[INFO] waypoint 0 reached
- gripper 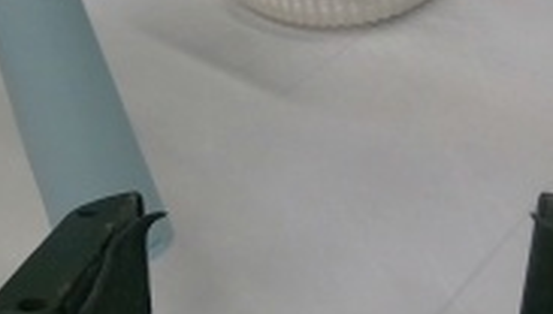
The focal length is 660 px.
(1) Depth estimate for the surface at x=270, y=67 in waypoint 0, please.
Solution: Maybe 0.31 meters.
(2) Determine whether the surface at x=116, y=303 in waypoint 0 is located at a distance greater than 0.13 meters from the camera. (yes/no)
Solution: no
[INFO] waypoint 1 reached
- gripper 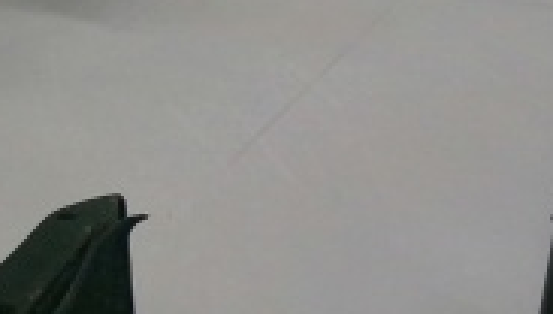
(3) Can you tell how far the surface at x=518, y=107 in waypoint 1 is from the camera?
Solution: The camera is 0.22 meters from the surface at x=518, y=107 in waypoint 1.
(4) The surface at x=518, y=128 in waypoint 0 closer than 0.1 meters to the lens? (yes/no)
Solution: no
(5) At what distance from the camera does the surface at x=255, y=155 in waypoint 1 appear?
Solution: The depth is 0.22 meters.
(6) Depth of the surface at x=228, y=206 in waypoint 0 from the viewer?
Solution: Around 0.24 meters.
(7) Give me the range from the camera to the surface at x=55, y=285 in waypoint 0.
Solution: It's 0.07 meters away.
